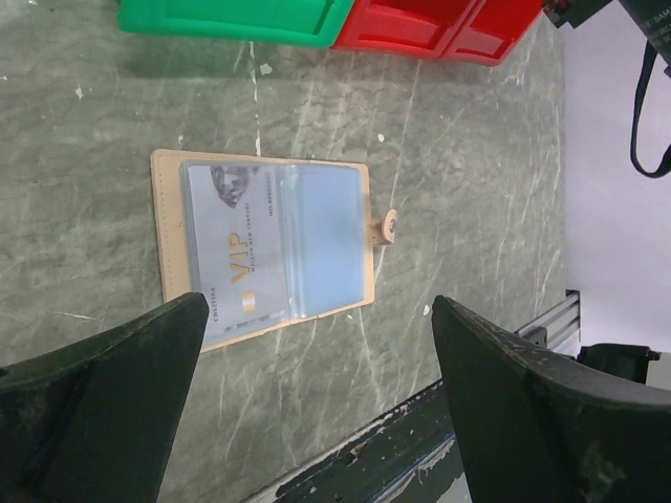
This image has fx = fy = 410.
From where the camera stands, is point (276, 480) or point (570, 179) closer?
Of point (276, 480) and point (570, 179), the lower depth value goes to point (276, 480).
What is the distance between the camera and point (383, 379)?
From where the picture was taken, point (383, 379) is about 0.34 m away.
Tell me the distance from the viewpoint to point (192, 333).
The camera's distance to point (192, 333) comes out to 0.13 m.
Point (449, 181) to point (383, 379), how far?
The vector from point (449, 181) to point (383, 379) has a length of 0.20 m.
How much distance separates the camera from point (120, 255)?
In this image, the depth of point (120, 255) is roughly 0.19 m.
